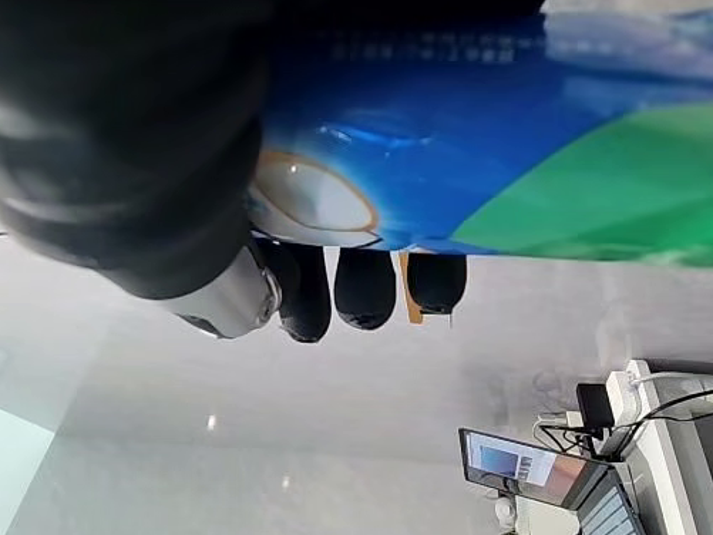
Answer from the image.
please estimate depth for the spot at pixel (16, 236)
(in cm) Number only. 5.9
What's the camera depth reading for the spot at pixel (214, 253) (cm)? Number only. 7.6
Please report the distance between the lens and the spot at pixel (551, 238). (in cm) Number only. 8.5
